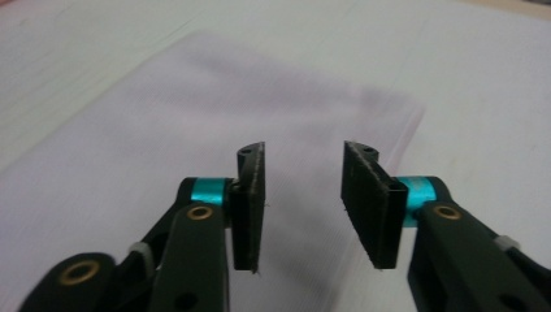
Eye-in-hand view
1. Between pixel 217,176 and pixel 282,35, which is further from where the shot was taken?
Pixel 282,35
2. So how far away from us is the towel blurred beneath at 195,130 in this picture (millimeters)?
Roughly 198mm
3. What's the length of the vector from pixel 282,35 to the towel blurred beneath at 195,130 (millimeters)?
Roughly 129mm
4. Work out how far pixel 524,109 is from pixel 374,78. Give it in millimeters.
Roughly 103mm
